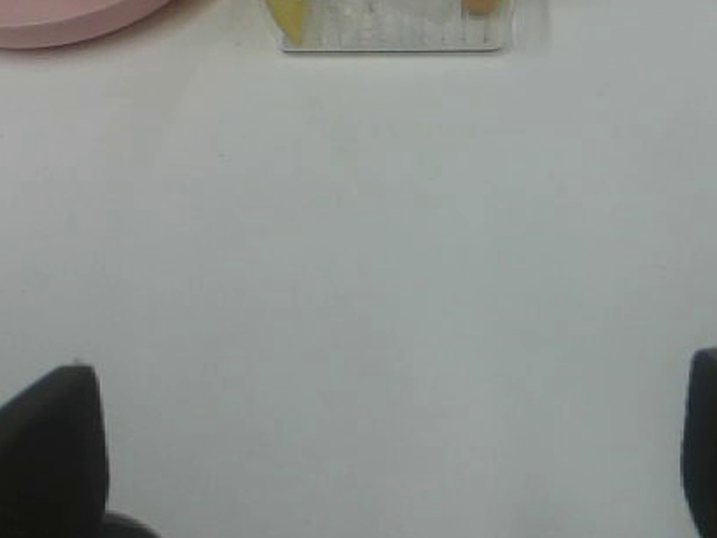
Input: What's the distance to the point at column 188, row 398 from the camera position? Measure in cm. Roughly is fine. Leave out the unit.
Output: 36
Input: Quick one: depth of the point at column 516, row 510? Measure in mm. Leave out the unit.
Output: 323
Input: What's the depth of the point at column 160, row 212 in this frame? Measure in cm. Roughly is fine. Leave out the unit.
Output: 41
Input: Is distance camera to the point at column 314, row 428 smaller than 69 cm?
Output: Yes
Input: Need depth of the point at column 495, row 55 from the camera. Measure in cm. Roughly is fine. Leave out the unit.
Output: 43
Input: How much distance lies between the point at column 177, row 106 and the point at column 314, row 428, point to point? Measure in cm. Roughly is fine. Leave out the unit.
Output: 19
